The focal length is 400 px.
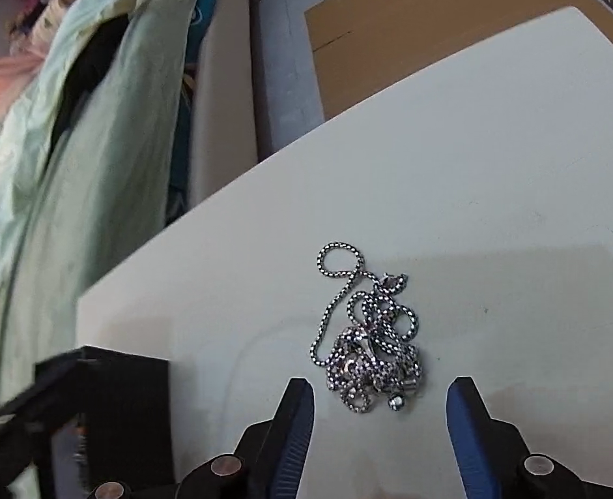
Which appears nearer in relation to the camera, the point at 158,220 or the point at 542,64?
the point at 542,64

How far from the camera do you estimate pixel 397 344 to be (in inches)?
5.81

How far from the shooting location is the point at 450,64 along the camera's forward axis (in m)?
0.17

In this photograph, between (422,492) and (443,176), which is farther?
(443,176)

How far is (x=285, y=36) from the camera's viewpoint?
3.638ft

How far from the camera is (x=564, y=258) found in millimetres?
118

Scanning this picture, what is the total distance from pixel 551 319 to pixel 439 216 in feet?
0.20

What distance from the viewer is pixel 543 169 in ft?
0.43

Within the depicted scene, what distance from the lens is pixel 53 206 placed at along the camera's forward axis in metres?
0.52

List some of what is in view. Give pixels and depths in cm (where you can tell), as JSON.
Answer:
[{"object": "silver necklace", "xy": [373, 345]}, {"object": "black box", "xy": [122, 407], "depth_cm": 19.2}]

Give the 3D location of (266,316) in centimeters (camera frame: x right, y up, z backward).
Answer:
(-2.0, -3.2, -19.3)

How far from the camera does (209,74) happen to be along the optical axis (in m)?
0.75

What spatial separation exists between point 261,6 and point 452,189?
4.785 ft

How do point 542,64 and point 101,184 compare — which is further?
point 101,184

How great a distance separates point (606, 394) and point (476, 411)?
5.2 cm

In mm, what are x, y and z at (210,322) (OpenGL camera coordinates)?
(-54, -39, -216)

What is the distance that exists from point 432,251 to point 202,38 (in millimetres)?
858

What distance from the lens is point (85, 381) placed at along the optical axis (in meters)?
0.18
